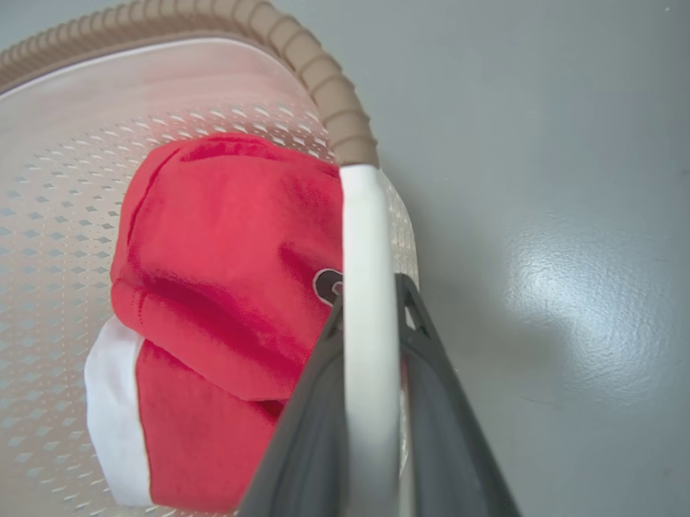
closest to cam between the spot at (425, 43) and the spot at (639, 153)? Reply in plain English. Looks like the spot at (639, 153).
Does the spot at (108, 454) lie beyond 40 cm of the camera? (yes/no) no
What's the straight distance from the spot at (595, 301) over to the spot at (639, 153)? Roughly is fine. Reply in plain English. I'd say 8 cm.
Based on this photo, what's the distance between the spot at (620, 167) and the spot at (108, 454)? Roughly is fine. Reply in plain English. They're about 30 cm apart.
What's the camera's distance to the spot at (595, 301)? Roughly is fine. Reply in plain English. I'd estimate 18 cm.
